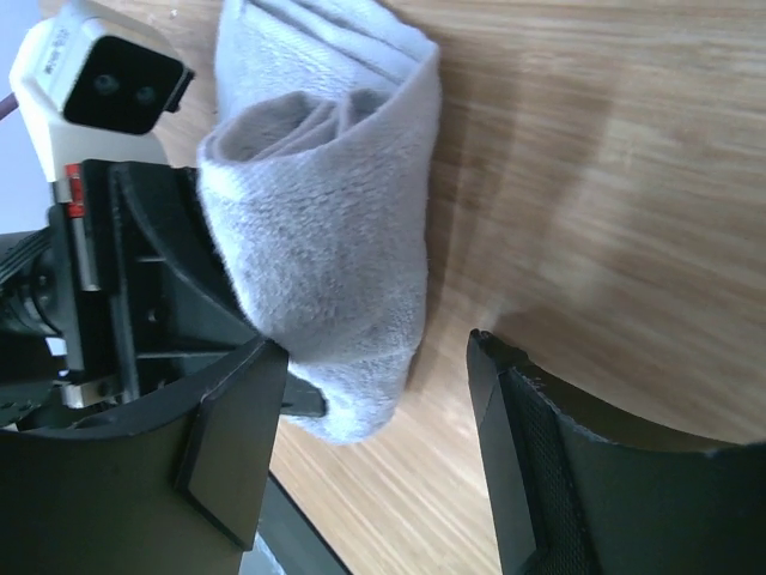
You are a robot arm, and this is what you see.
Question: Is the fluffy grey towel at (335, 240) right of the gripper or left of it?
Answer: Left

